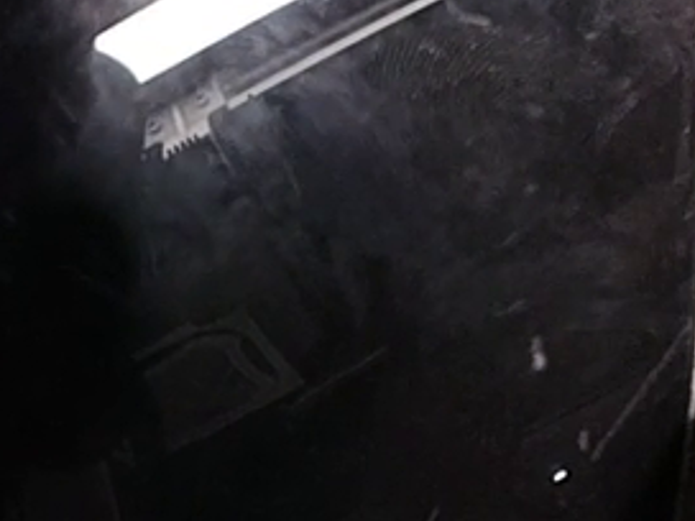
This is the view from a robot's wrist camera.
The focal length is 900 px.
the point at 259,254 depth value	5.3 centimetres.
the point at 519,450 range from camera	5.9 centimetres.
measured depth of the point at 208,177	5.2 centimetres.
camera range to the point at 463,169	5.7 centimetres.
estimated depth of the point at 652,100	6.0 centimetres.
